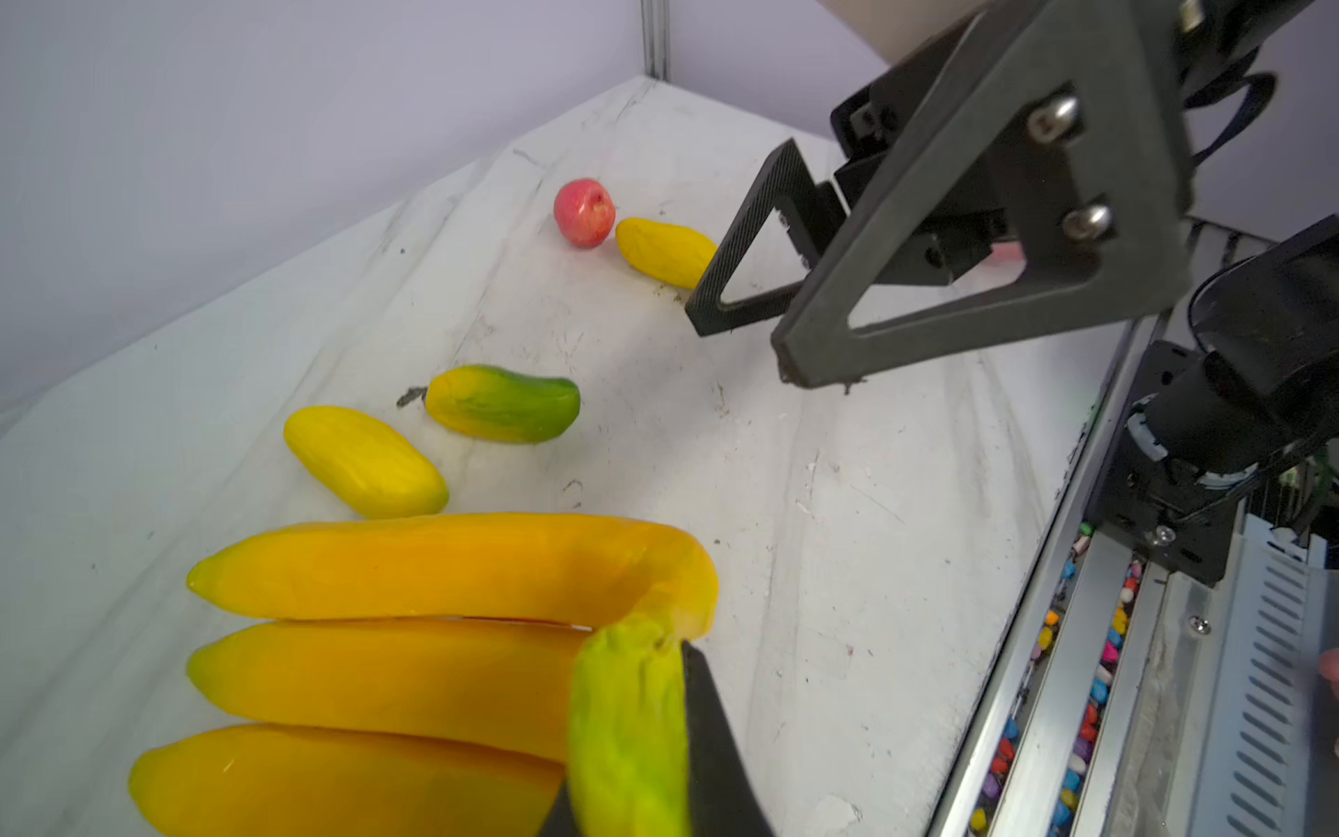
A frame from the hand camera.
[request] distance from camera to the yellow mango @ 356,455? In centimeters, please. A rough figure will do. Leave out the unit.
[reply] 31
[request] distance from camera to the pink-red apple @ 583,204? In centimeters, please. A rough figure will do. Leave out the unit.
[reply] 46
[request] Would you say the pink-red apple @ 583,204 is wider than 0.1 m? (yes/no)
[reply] no
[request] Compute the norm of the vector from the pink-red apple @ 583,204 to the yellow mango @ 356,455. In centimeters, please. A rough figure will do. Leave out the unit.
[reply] 30
